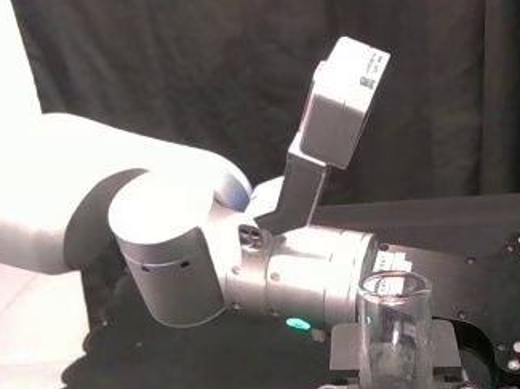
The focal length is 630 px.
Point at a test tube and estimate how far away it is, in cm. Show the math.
Pixel: (397, 367)
Endpoints: (360, 371), (430, 369)
Size in pixels = √((430 − 360)² + (371 − 369)²) = 70 px
Actual size ≈ 1.6 cm
Distance = focal length × actual size ÷ size in pixels = 630 × 1.6 ÷ 70 = 14.4 cm
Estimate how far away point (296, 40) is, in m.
1.181
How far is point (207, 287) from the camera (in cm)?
35.8
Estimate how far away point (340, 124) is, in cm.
25.7
